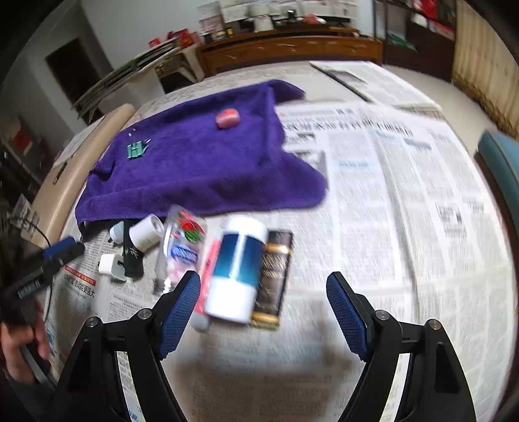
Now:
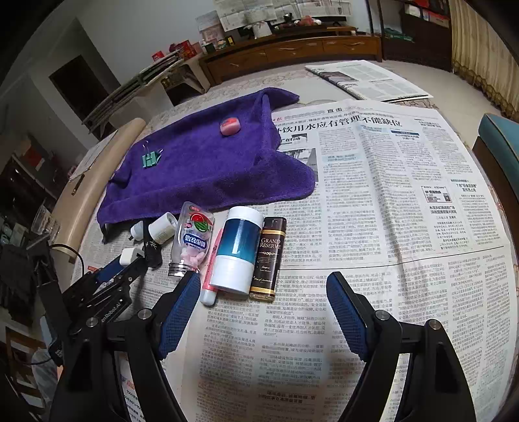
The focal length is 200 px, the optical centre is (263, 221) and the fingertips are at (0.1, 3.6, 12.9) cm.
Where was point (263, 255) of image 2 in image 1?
[266, 276]
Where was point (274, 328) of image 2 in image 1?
[278, 358]
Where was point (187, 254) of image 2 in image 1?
[175, 269]
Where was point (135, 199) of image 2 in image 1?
[116, 195]
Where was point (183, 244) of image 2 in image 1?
[169, 256]
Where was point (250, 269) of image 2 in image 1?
[252, 294]
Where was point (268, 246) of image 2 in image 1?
[272, 266]
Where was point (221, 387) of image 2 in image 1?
[217, 416]
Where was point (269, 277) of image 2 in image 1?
[273, 302]
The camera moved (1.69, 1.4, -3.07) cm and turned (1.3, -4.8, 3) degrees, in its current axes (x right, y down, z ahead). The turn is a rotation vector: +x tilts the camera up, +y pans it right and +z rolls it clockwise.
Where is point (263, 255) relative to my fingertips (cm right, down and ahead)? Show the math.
Match in image 1: (266, 276)
Lens distortion: small
Without the rotation = (266, 276) rotated by (-1.3, 4.8, -3) degrees = (286, 281)
Shift in y = 281 − 255 = 26 px
Pixels from centre = 281 − 221 = 60 px
Depth = (focal length × move down − pixels from centre × move ahead) / shift = (200 × 1.4 − 60 × (-3.07)) / 26 = (280 − (-184.2)) / 26 = 464.2 / 26 = 17.9 cm
Right of the camera = (x − centre x) × depth / focal length = (263 − 263) × 17.9 / 200 = 0.0 cm
Down from the camera = (y − centre y) × depth / focal length = (255 − 221) × 17.9 / 200 = 3.0 cm
Offset = (right, down, depth) − fingertips = (0.0, 3.0, 17.9) − (0.1, 3.6, 12.9) = (-0.1, -0.6, 5.0) cm
Between the fingers? no
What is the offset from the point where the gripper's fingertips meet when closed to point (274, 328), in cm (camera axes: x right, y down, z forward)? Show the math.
Match in image 1: (278, 358)
Lens distortion: too large to triangulate
Depth by eye ≈ 14.9 cm
Right of the camera ≈ 0.9 cm
Down from the camera ≈ 8.8 cm
Offset = (right, down, depth) − fingertips = (0.9, 8.8, 14.9) − (0.1, 3.6, 12.9) = (0.8, 5.2, 2.0) cm
Between the fingers? no
